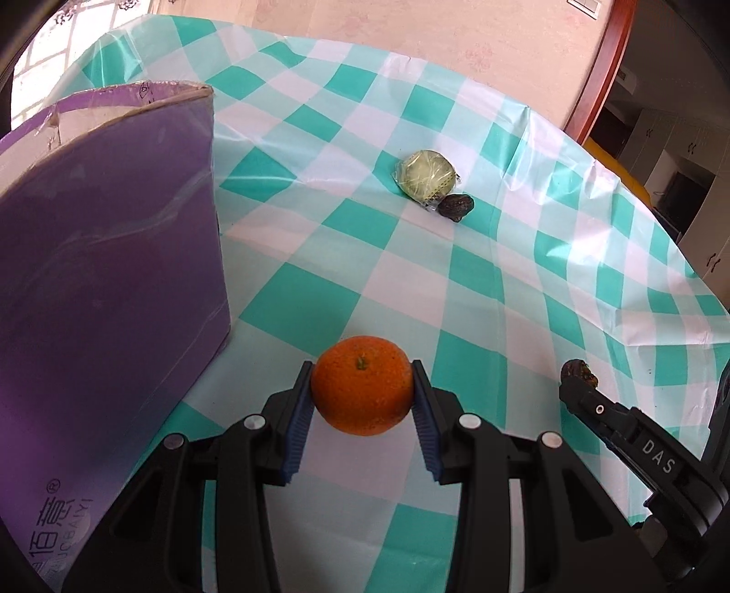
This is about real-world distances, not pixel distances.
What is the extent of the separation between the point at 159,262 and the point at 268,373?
0.08m

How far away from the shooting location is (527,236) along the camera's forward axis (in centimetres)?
31.1

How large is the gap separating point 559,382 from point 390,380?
0.562 feet

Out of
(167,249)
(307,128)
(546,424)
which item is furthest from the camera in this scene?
(307,128)

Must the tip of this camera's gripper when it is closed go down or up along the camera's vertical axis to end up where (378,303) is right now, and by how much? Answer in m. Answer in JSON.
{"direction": "up", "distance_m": 0.033}

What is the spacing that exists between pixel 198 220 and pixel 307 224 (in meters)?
0.15

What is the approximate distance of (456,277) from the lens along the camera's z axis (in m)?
0.23

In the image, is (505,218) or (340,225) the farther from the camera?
(505,218)

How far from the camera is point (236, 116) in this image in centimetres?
20.9

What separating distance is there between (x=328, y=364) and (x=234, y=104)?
27.7cm

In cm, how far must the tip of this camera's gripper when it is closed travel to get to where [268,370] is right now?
4.8

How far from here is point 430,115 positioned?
0.968ft

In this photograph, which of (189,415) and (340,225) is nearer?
(189,415)

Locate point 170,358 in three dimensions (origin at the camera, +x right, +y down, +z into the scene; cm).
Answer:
(-7.3, 2.2, 8.7)

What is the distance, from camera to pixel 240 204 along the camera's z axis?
0.22 metres

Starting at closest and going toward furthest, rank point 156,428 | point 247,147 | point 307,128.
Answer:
point 156,428, point 247,147, point 307,128

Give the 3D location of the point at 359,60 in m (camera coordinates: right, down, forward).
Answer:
(-0.007, -0.332, 0.286)

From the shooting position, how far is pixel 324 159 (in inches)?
10.11

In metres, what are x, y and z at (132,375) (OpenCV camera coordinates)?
(-0.075, 0.025, 0.066)

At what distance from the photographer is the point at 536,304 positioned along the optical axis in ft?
0.77

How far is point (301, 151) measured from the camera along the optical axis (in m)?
0.24

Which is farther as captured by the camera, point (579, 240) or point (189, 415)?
point (579, 240)

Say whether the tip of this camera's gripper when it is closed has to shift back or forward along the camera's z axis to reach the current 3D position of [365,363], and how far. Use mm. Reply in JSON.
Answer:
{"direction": "back", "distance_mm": 32}

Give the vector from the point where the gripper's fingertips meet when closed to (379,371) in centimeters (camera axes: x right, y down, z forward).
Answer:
(0.6, -1.0, -3.3)

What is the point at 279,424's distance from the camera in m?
0.08

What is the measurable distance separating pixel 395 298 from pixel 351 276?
3.4 centimetres

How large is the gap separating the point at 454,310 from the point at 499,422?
8.6cm
